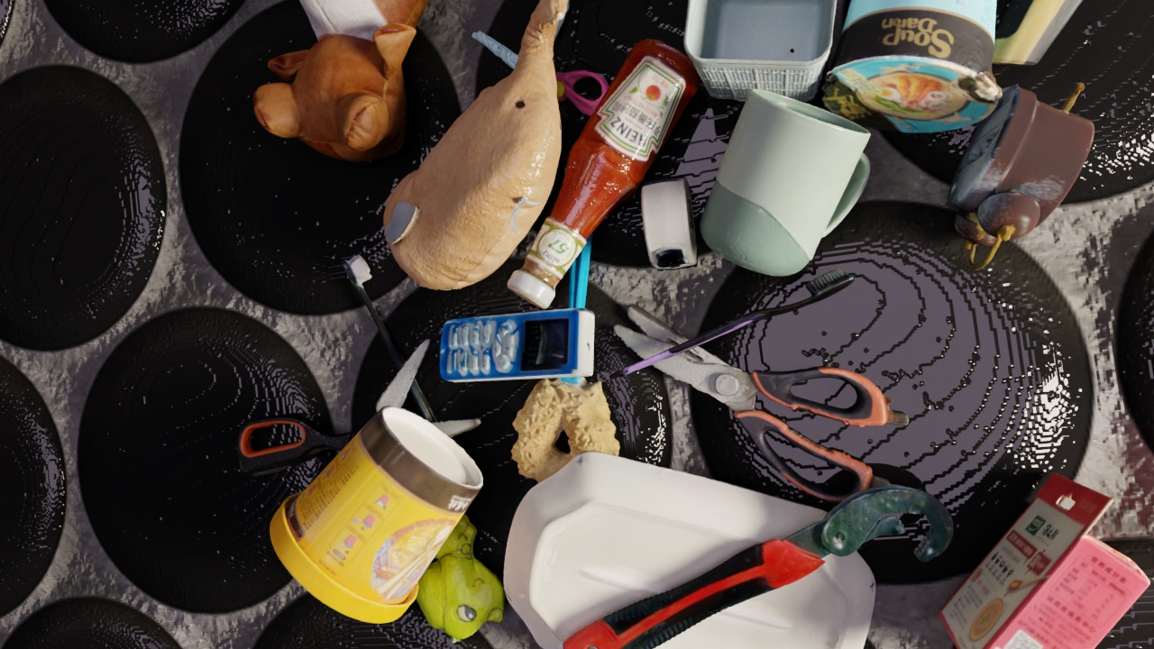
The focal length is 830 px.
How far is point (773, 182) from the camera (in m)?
0.525
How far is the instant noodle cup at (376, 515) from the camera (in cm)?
60.0
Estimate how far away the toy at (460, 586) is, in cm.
65.5
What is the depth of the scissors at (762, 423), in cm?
60.4
